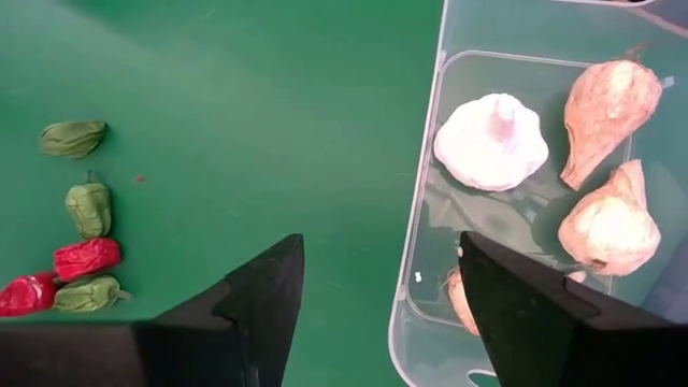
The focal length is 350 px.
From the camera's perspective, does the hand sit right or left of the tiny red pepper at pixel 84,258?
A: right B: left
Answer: A: right
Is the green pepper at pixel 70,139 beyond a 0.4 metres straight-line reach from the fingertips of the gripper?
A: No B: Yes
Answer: A: No
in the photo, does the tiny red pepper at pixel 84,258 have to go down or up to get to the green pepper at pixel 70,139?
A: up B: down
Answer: A: up
